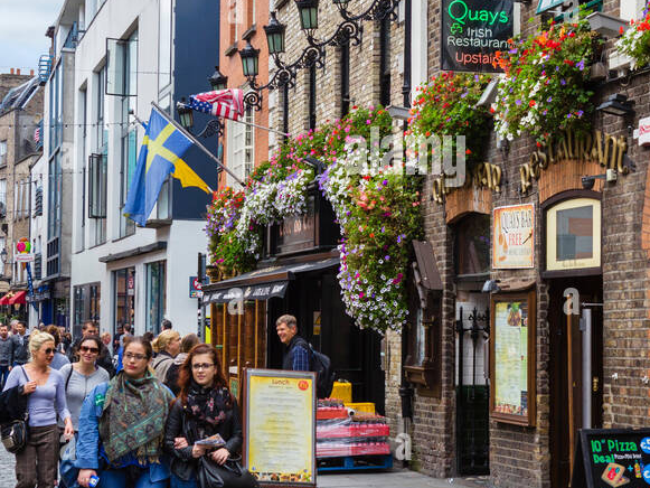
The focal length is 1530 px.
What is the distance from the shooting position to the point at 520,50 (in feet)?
50.8

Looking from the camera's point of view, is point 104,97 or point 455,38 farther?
point 104,97

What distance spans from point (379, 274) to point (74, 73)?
45.5 m

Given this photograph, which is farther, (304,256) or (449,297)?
(304,256)

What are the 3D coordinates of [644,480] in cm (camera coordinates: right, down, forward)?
(259, 192, 1235)

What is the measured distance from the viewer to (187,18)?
135 feet

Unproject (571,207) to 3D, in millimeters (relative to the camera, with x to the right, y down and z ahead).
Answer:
(2442, -360, 15100)

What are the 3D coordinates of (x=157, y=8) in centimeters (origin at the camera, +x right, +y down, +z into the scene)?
(-479, -674, 4398)

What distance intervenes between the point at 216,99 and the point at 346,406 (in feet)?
32.2

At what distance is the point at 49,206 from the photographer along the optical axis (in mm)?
66374

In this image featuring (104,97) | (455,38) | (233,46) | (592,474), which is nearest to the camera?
(592,474)

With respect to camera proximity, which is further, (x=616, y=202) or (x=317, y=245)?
(x=317, y=245)

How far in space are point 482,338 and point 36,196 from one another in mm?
54755

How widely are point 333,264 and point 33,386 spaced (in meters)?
9.52

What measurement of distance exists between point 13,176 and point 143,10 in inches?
1310

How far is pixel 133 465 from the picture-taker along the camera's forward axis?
10.3m

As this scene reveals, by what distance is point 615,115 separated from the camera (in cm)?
1388

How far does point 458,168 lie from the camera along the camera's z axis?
17.4 m

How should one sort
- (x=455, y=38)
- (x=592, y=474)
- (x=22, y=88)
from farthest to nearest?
(x=22, y=88) → (x=455, y=38) → (x=592, y=474)

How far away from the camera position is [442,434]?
60.7 ft

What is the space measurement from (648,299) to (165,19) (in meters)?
31.0

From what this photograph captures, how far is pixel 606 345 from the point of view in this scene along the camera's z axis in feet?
46.2

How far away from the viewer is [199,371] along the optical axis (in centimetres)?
1035
